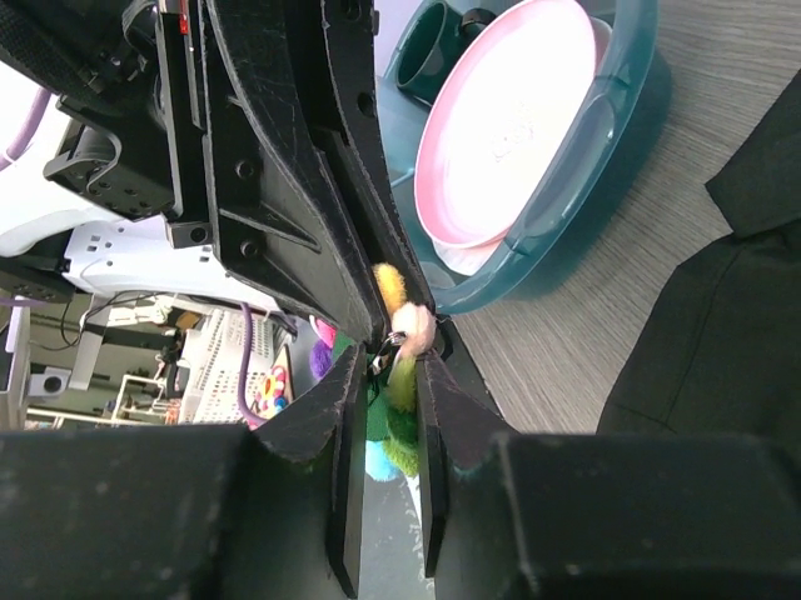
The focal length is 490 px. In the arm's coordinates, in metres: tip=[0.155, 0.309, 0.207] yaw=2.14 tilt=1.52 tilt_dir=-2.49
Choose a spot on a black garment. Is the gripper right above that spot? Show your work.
Black garment: pixel (714, 365)
Going straight down, the gripper lands at: (393, 358)
Gap right in the image ≈ 0.015 m
Gap up in the image ≈ 0.042 m
Image right, in the arm's axes = (cos(yaw), sin(yaw)) = (cos(2.14), sin(2.14)) = (-0.539, 0.842)
Image up, in the arm's axes = (-sin(yaw), cos(yaw)) = (-0.842, -0.539)
Move = gap right × image right + gap up × image up = 0.015 × (-0.539, 0.842) + 0.042 × (-0.842, -0.539) = (-0.043, -0.010) m
New position = tip + move = (0.155, 0.309) + (-0.043, -0.010) = (0.112, 0.299) m
Distance to move = √((-0.043)² + (-0.010)²) = 0.044 m
Lined up (within 0.02 m)? 0.044 ≥ 0.02, so no
